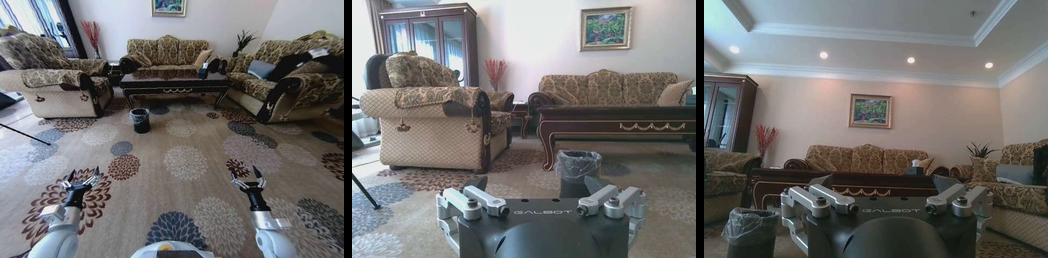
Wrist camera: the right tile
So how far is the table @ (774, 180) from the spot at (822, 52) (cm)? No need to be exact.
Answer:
around 265 cm
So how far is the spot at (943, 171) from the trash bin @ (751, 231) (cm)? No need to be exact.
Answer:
around 233 cm
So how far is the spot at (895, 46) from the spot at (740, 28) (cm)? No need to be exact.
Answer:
around 233 cm
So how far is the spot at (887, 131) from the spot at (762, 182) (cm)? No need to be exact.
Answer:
around 259 cm
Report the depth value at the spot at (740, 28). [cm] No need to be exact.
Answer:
around 308 cm
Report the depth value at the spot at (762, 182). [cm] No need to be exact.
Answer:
around 161 cm
